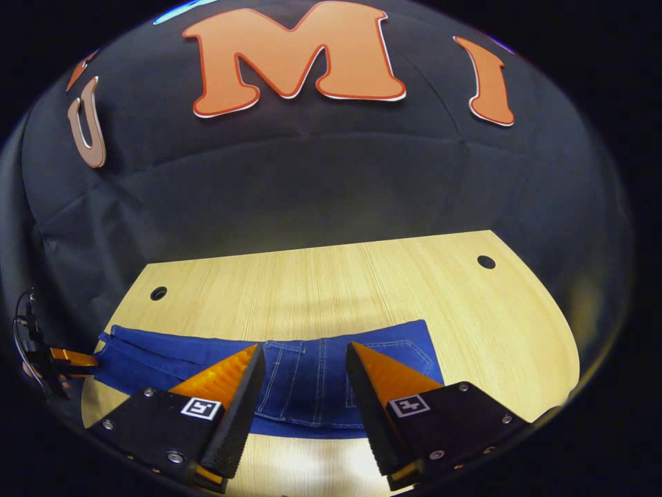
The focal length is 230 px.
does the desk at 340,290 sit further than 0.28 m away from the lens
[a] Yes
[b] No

[a]

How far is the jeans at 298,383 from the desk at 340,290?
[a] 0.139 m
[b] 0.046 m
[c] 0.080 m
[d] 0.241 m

[d]

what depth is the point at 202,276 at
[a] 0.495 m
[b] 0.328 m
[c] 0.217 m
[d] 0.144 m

[a]

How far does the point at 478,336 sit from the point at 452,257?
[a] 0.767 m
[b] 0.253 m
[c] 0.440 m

[b]

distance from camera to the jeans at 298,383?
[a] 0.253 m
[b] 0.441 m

[a]

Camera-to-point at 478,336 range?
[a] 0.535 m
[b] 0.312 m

[b]

